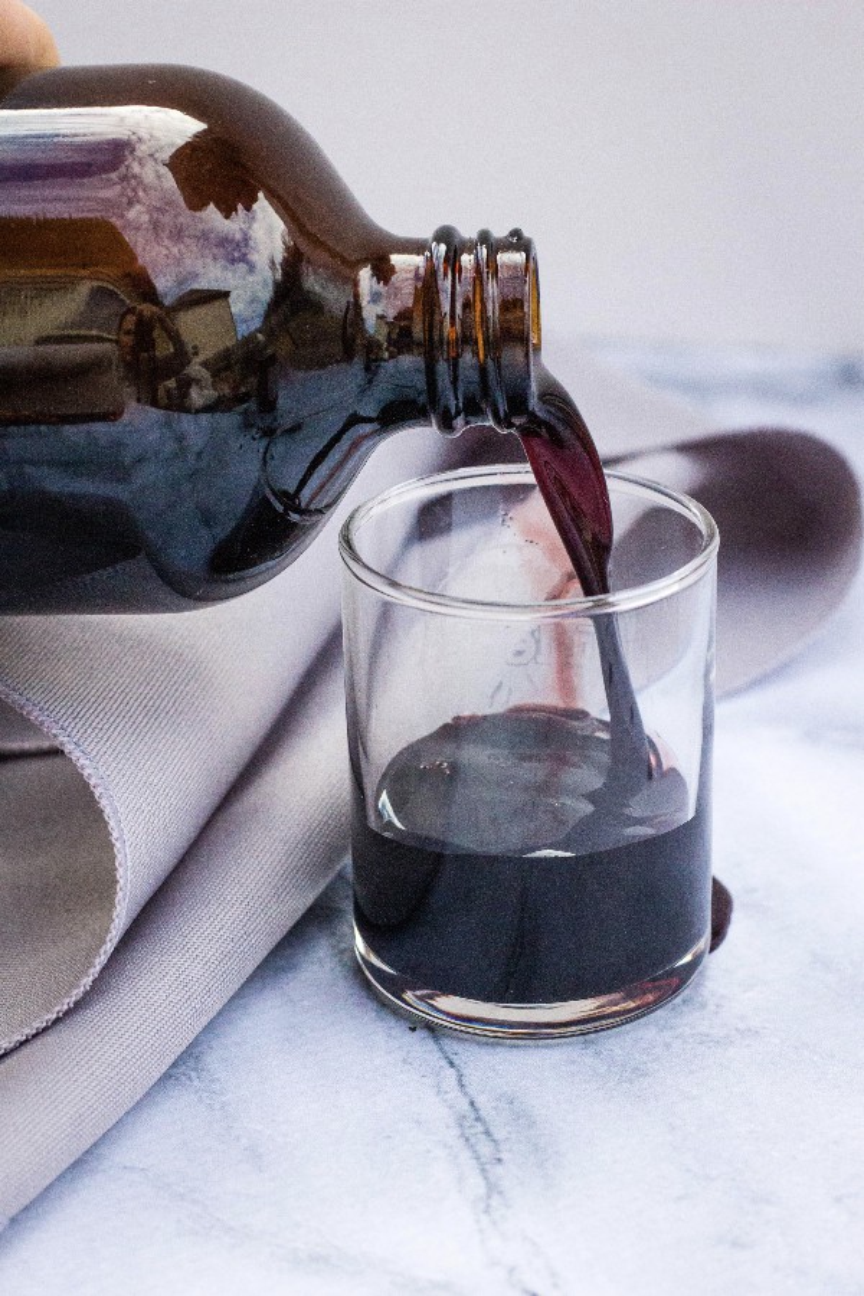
<question>Looking at this photo, what's the depth of the glass rim? Round it. Spell it out.</question>
<answer>thirty-five centimetres</answer>
<question>What's larger, the glass rim or the bottle mouth?</question>
<answer>the glass rim</answer>
<question>Width of the clear glass tumbler please. Round it. Spell it out.</question>
<answer>five centimetres</answer>
<question>how far is the bottle mouth @ (480, 327) from the thick glass bottom @ (530, 1014) in real life
Round it. Spell it out.</question>
<answer>ten centimetres</answer>
<question>The glass rim @ (523, 608) to the clear glass tumbler @ (526, 755), how far? Round it. Spell it out.</question>
<answer>three centimetres</answer>
